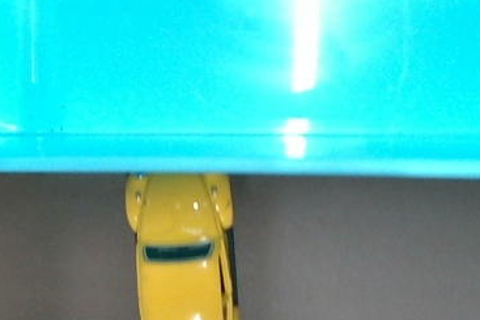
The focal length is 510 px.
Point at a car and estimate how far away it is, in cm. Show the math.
Position in the image: (185, 282)
Endpoints: (136, 283), (232, 277)
Size in pixels = sqrt((232 - 136)**2 + (283 - 277)**2) = 96 px
True size ~ 4.2 cm
Depth = focal length * true size / size in pixels = 510 * 4.2 / 96 = 22.3 cm
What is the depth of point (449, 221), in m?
0.227
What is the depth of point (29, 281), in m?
0.258
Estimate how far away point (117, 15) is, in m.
0.231
